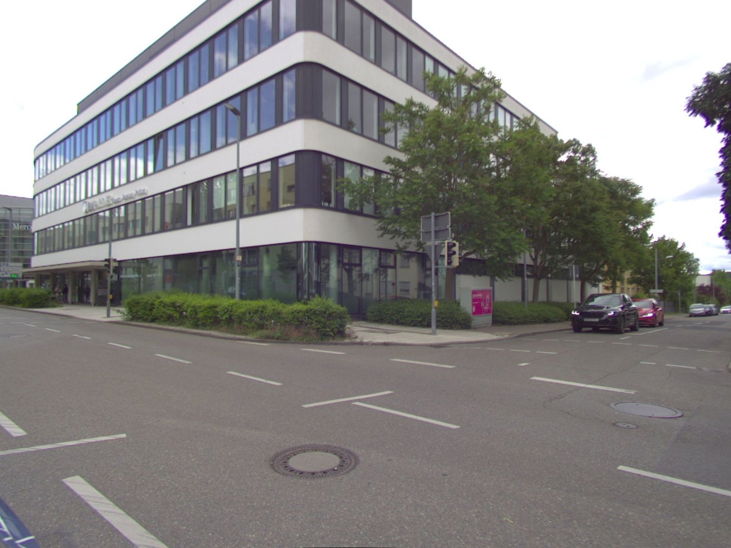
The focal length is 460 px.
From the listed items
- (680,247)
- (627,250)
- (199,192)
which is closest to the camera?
(199,192)

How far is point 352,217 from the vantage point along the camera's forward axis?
20.6 metres

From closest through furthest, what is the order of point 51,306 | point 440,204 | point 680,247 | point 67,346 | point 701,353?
point 67,346, point 701,353, point 440,204, point 51,306, point 680,247

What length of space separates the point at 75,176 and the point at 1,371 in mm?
36207

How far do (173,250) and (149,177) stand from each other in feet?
18.7

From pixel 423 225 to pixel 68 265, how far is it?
2869 cm

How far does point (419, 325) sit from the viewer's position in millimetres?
18899

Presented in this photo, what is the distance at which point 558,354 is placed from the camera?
1096 cm

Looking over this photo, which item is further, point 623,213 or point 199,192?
point 623,213

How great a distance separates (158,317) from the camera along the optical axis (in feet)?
62.2

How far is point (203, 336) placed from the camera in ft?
49.6

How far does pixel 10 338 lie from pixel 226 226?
10825mm

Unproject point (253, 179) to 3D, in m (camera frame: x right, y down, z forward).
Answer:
(-5.51, -4.52, 22.28)

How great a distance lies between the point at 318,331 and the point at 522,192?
12864mm

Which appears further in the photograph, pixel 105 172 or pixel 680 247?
pixel 680 247

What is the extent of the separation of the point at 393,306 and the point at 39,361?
13.9 meters

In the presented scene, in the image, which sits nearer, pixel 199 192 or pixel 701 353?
pixel 701 353

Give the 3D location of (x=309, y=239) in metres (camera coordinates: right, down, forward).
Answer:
(-2.32, -1.37, 18.84)

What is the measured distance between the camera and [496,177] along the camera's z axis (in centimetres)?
1918

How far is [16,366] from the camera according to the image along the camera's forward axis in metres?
8.13

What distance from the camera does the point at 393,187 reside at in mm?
20482

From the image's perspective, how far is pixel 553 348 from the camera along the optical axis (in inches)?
493

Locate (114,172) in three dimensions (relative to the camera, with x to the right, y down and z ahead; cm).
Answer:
(-1802, -711, 3216)
